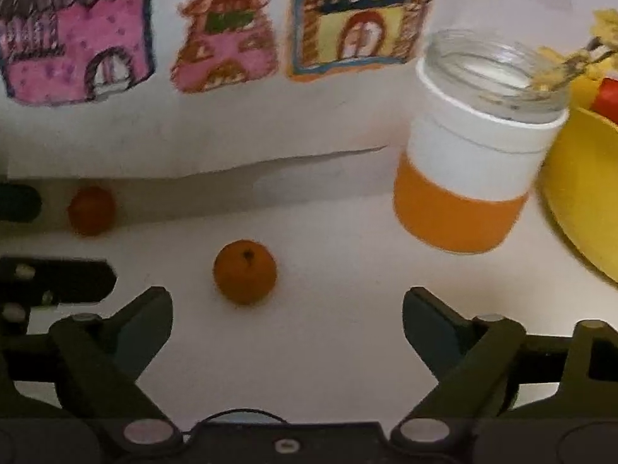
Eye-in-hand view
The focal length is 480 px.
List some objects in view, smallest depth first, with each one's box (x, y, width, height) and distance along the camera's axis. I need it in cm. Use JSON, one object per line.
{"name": "small orange fruit", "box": [213, 240, 64, 65], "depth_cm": 20.6}
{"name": "white and orange jar", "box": [394, 30, 175, 223], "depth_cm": 20.8}
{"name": "small orange fruit", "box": [67, 186, 49, 51], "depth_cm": 22.6}

